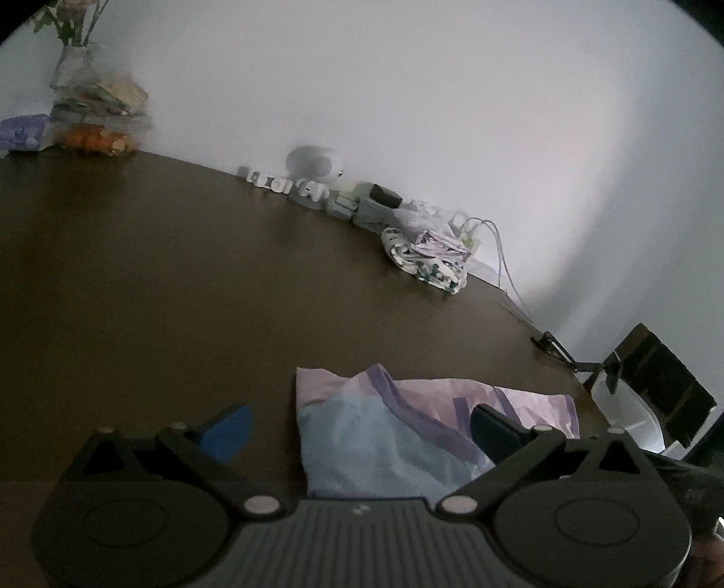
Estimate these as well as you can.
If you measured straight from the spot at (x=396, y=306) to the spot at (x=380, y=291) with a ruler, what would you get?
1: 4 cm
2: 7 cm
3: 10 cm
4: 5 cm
1
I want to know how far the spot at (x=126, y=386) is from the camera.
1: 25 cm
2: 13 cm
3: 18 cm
3
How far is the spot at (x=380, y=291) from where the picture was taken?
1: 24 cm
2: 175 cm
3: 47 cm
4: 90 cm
3
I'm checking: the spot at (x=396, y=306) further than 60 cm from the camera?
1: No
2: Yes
1
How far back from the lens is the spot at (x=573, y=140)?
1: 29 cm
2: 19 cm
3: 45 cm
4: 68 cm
4
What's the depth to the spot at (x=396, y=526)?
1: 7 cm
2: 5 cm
2
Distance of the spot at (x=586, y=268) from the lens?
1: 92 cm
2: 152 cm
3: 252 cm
1
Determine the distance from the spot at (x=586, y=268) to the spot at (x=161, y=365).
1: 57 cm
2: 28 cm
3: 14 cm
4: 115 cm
4
